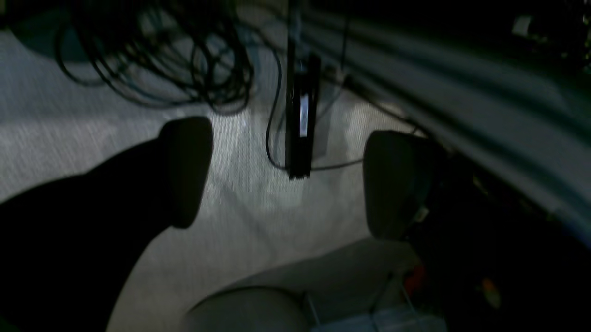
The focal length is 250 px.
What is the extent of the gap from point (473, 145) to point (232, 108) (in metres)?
0.573

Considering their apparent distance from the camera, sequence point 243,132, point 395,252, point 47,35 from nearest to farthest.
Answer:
point 47,35
point 243,132
point 395,252

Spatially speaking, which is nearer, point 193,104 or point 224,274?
point 193,104

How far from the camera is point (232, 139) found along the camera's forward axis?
0.706 m

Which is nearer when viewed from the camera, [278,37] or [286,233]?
[278,37]

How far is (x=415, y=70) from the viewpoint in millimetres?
226

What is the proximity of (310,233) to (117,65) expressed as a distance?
0.835 metres

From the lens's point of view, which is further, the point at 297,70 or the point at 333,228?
the point at 333,228

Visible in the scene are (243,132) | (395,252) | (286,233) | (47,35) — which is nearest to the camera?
(47,35)

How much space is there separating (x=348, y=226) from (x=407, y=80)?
0.927 m

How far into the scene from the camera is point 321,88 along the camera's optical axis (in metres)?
0.699

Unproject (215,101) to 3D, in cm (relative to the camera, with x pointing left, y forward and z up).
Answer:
(21.0, 62.5, 16.8)

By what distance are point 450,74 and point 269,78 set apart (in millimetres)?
509

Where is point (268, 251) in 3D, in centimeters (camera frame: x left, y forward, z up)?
(13.4, 104.6, -34.4)

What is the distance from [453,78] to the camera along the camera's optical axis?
19.0 cm

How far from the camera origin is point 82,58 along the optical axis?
1.653 ft

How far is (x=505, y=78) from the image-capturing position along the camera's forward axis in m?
0.153

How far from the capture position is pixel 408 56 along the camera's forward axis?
0.759 feet

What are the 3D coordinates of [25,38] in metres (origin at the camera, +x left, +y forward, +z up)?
(0.523, 0.463, 0.248)

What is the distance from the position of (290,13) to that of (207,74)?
233 mm

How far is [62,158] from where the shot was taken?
2.018 ft

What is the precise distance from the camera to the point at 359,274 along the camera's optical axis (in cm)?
138.0

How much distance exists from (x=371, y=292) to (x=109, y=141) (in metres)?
1.578
